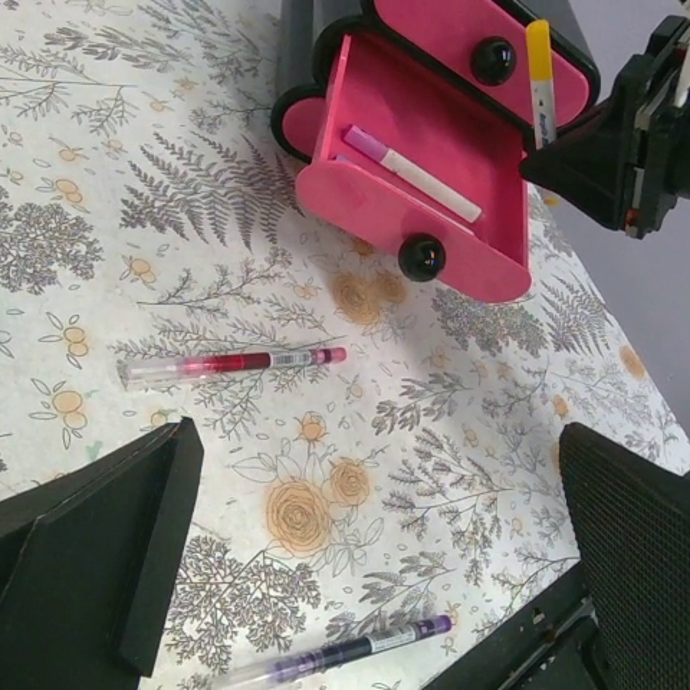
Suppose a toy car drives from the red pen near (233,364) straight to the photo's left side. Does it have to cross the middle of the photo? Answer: no
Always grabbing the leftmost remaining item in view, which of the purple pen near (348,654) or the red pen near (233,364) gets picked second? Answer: the purple pen
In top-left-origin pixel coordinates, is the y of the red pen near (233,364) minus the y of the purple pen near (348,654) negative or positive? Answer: negative
